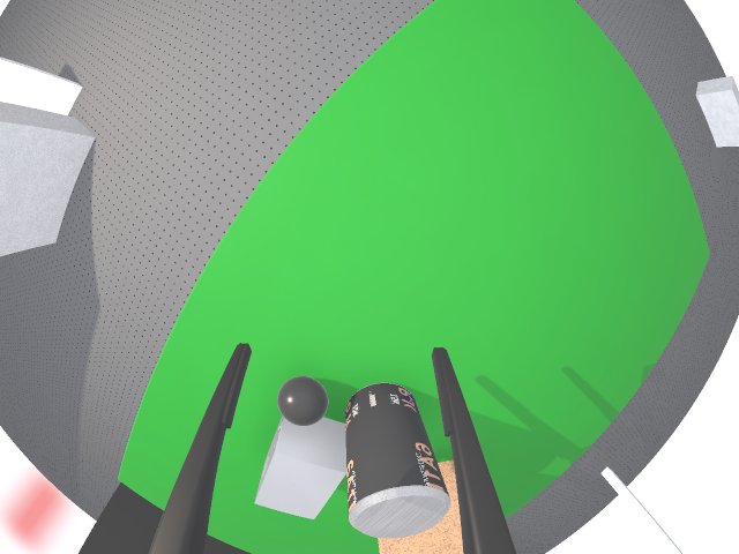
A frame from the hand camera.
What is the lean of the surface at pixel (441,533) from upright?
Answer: 0 deg
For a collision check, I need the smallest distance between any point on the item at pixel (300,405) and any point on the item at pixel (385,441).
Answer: 1.9 cm
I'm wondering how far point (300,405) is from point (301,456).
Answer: 4.3 cm
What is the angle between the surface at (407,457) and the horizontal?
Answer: 90 deg
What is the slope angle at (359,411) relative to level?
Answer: 90 deg
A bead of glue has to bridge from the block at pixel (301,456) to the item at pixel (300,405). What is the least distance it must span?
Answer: 0.6 cm
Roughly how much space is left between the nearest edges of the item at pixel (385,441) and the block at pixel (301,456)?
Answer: 0.5 cm
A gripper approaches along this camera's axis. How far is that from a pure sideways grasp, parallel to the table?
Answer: 76 deg
